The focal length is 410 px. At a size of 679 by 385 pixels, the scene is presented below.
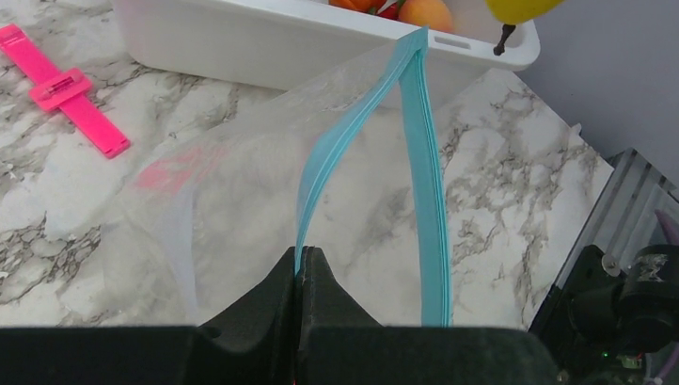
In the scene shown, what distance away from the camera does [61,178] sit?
1.146 feet

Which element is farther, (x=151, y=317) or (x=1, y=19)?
(x=1, y=19)

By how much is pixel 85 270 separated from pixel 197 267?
9.2cm

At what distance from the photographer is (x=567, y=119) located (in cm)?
67.1

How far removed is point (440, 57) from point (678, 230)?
505mm

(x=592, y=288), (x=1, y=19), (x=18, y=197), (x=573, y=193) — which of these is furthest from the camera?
(x=573, y=193)

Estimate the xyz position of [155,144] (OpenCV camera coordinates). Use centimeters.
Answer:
(-18.0, -4.7, 39.1)

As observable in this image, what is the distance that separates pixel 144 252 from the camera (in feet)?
1.155

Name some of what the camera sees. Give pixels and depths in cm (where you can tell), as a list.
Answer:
- zip-top bag (211, 185): 40.4 cm
- pink clip (60, 91): 36.5 cm
- white tub (295, 40): 36.4 cm
- zipper (338, 148)

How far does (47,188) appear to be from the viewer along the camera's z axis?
13.46 inches

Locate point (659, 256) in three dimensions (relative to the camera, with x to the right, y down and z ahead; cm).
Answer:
(30.3, 6.1, 39.5)

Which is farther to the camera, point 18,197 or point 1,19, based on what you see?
point 1,19

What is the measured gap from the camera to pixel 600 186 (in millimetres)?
595

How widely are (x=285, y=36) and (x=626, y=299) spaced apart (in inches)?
15.82

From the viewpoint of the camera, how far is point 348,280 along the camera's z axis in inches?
16.04

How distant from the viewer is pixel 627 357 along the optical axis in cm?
45.8

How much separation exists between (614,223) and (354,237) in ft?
1.288

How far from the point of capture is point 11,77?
0.368 m
